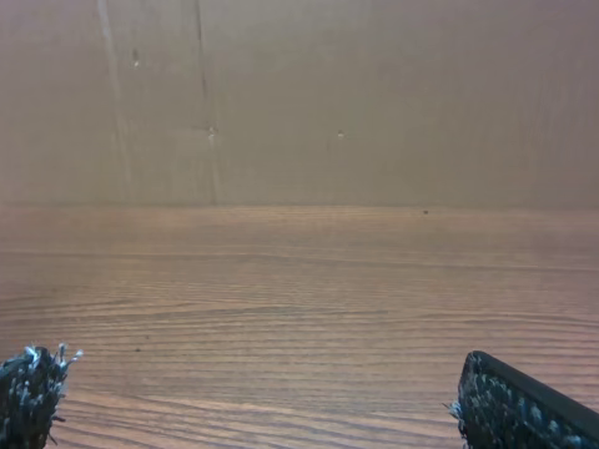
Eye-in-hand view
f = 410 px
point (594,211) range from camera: 598 mm
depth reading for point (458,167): 601 mm
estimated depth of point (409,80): 557 mm
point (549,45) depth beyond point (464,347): 173 mm
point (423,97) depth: 565 mm
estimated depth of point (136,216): 611 mm
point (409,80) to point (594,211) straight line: 319 mm
